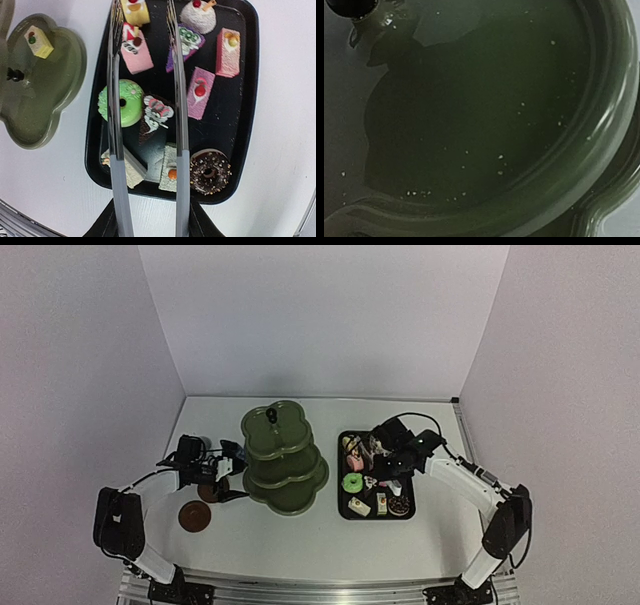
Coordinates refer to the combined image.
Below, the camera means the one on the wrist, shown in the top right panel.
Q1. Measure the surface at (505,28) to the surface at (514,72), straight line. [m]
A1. 0.023 m

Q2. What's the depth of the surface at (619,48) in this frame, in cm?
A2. 10.1 cm

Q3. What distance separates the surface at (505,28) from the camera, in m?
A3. 0.135 m

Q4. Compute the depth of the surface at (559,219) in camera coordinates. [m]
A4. 0.213 m

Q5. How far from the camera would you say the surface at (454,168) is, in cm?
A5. 11.7 cm

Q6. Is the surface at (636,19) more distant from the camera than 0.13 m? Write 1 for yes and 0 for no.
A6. 1

